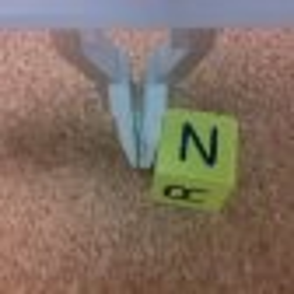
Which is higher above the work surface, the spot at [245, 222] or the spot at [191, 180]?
The spot at [191, 180] is higher.

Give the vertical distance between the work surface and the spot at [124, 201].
Its height is 0.0 cm.

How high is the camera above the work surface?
It's 17.0 cm up.

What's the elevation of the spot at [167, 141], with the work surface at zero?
It's 3.7 cm up.

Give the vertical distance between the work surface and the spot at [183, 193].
Its height is 1.7 cm.

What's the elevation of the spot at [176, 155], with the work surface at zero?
It's 3.6 cm up.

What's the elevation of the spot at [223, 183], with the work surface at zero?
Its height is 3.3 cm.

